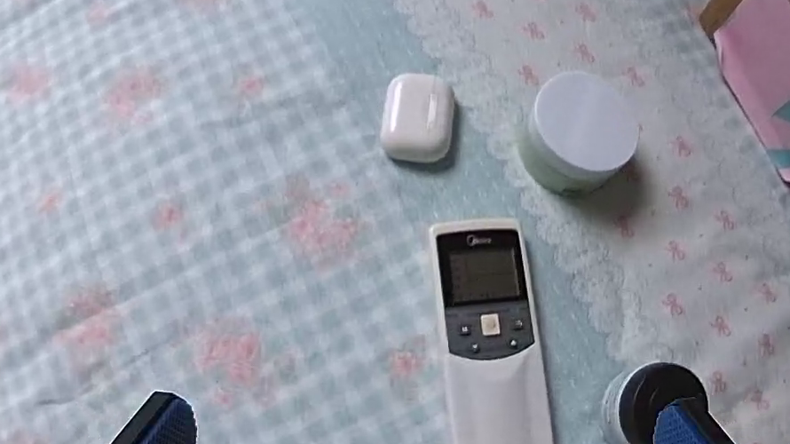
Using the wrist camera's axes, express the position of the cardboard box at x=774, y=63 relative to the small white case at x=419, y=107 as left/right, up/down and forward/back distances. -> Right: 25.6 centimetres / up: 4.6 centimetres / back: 0.9 centimetres
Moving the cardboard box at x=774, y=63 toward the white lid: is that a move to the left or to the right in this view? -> Left
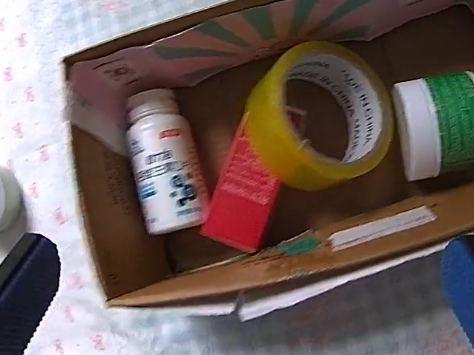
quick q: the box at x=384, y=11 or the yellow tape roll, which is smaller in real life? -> The yellow tape roll
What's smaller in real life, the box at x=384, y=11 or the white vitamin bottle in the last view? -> The white vitamin bottle
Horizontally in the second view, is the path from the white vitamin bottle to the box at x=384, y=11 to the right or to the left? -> Right
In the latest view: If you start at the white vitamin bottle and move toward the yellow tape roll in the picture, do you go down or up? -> Up
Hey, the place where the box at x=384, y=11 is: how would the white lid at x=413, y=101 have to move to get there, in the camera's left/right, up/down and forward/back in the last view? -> Left: 0.7 centimetres / up: 6.6 centimetres / forward: 3.6 centimetres
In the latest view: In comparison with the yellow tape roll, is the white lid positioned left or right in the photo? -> Right
